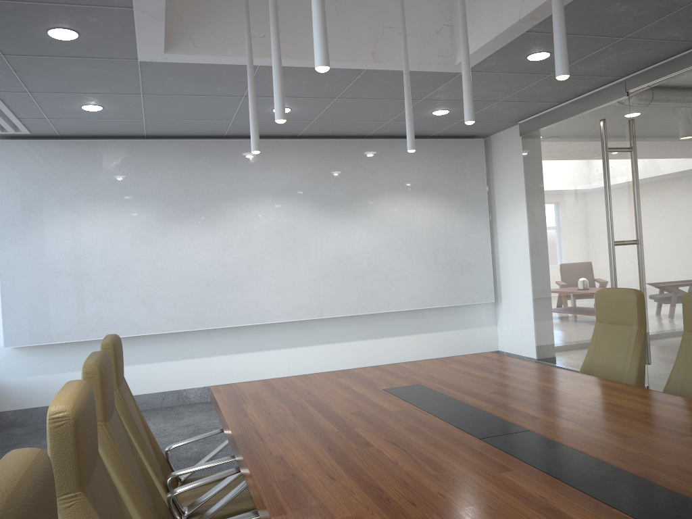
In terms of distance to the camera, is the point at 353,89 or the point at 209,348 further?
the point at 209,348

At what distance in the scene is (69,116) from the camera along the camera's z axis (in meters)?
6.51

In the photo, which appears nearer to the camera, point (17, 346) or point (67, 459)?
point (67, 459)

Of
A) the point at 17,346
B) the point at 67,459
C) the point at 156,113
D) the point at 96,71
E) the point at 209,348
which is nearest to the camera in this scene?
the point at 67,459

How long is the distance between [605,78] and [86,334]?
6675mm

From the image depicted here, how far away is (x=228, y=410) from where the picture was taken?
11.6 ft

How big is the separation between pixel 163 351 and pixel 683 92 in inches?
260

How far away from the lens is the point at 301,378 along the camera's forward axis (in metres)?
4.41

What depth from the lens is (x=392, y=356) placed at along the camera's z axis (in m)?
8.76

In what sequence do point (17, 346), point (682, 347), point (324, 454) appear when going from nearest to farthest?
1. point (324, 454)
2. point (682, 347)
3. point (17, 346)

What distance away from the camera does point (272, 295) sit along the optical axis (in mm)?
8041

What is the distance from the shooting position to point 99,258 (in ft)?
24.3

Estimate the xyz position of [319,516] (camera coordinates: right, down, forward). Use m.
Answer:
(-0.09, 0.85, 1.97)

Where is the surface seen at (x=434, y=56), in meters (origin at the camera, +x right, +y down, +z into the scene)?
(0.81, -1.87, 5.53)

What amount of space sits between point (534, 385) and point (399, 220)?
5139 mm

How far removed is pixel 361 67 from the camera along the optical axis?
18.0 feet

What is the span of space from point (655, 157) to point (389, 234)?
11.7 feet

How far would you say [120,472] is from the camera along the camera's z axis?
93.0 inches

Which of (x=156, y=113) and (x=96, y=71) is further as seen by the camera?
(x=156, y=113)

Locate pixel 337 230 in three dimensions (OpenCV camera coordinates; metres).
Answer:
(-0.12, -0.41, 8.33)

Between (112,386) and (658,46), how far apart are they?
5.43 meters

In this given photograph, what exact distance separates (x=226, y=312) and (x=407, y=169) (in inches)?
129

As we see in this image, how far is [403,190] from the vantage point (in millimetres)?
8647
